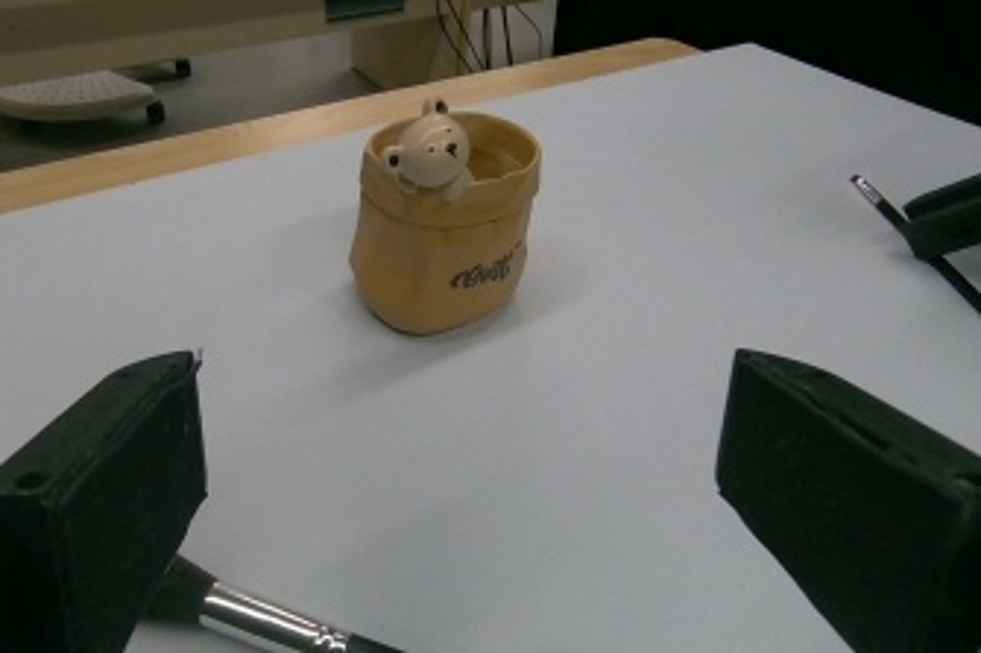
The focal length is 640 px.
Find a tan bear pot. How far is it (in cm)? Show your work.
Pixel: (440, 250)
Opposite edges: (358, 212), (524, 233)
Span in pixels = √((524 − 358)² + (233 − 212)²) = 167 px
Actual span ≈ 7.4 cm
Distance = focal length × actual span / span in pixels = 640 × 7.4 / 167 = 28.4 cm
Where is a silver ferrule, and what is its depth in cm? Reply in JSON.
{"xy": [238, 613], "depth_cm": 19.6}
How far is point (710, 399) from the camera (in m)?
0.28
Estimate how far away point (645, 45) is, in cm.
67.1
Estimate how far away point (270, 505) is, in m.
0.23
